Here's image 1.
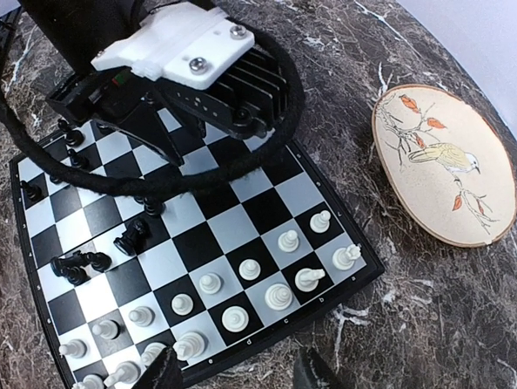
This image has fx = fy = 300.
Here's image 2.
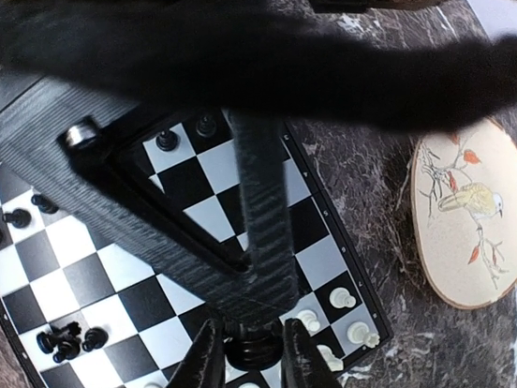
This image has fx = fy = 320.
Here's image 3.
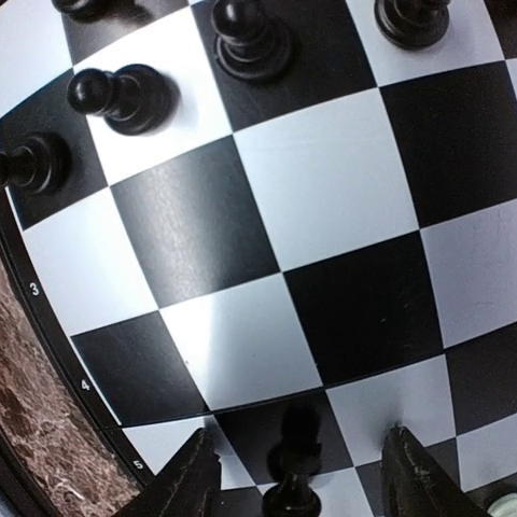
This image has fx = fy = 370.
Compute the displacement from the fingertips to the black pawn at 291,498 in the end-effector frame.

0.3 cm to the left, 1.0 cm down, 1.2 cm back.

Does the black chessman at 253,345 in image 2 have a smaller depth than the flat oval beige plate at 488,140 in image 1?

Yes.

